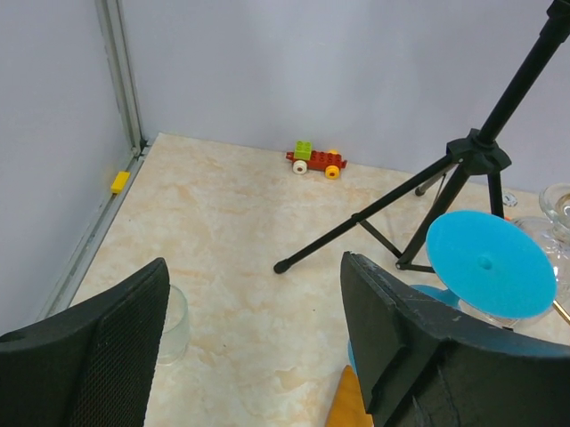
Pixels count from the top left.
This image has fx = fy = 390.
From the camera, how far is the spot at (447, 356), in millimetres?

I'd say 70 mm.

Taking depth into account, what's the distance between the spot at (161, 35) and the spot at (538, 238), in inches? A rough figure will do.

That's roughly 25 in.

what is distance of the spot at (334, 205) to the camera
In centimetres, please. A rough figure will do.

Close to 73 cm.

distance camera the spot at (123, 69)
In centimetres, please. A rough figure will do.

I'd estimate 68 cm.

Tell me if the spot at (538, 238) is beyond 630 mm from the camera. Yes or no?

No.

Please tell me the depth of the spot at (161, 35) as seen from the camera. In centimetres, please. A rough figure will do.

Its depth is about 65 cm.

